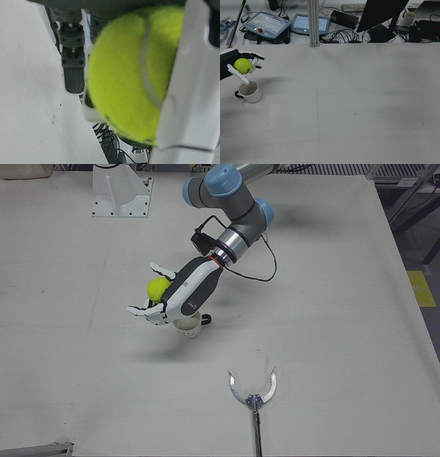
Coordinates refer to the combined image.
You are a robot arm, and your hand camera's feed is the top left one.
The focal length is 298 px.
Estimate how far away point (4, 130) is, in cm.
45.7
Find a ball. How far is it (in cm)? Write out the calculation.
Pixel: (130, 78)
Edges: (115, 131), (143, 8)
Size in pixels = √((143 - 115)² + (131 - 8)²) = 126 px
Actual size ≈ 4.6 cm
Depth = focal length · actual size / size in pixels = 298 · 4.6 / 126 = 10.9 cm
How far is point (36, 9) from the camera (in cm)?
58.0
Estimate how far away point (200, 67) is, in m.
0.08
